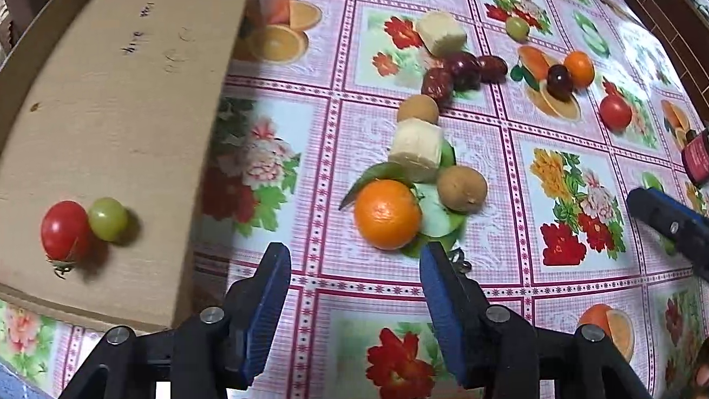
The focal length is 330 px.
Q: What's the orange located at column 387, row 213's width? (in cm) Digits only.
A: 3.1
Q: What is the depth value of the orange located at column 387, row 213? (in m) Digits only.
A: 0.150
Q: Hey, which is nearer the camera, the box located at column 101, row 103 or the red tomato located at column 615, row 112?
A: box
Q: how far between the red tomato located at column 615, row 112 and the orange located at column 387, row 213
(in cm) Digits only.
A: 24.7
